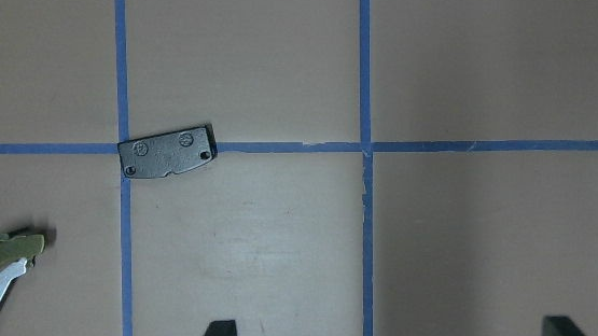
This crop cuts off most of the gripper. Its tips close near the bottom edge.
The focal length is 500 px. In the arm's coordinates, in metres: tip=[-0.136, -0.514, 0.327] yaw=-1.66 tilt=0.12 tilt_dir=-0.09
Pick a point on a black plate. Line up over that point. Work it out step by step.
Black plate: at (167, 153)
Where the gripper would land: (363, 210)
Error right in the image: about -0.189 m
Error up in the image: about 0.059 m
Image right, in the arm's axes = (cos(yaw), sin(yaw)) = (cos(-1.66), sin(-1.66)) = (-0.089, -0.996)
Image up, in the arm's axes = (-sin(yaw), cos(yaw)) = (0.996, -0.089)
Move = error right * image right + error up * image up = -0.189 * (-0.089, -0.996) + 0.059 * (0.996, -0.089) = (0.076, 0.183) m
New position = tip + move = (-0.136, -0.514) + (0.076, 0.183) = (-0.060, -0.331) m
Distance to move = sqrt(0.076^2 + 0.183^2) = 0.198 m
Lined up before the move (within 0.02 m)? 0.198 >= 0.02, so no
